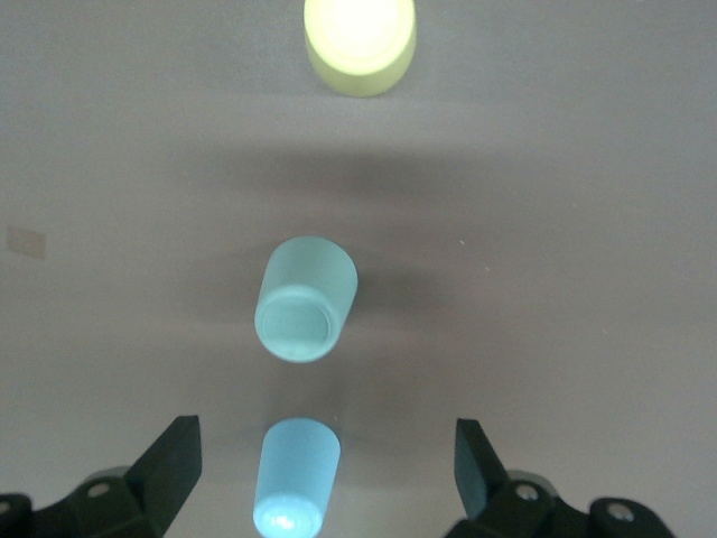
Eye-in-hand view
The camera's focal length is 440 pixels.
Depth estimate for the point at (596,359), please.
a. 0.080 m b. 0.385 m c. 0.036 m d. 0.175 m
b

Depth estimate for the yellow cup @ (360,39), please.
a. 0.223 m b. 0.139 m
a

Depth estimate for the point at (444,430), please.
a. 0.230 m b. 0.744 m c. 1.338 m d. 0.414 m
d

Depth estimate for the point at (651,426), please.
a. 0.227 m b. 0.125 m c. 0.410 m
c

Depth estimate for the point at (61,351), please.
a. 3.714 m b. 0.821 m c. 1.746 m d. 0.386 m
d

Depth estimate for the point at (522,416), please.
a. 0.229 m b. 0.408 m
b

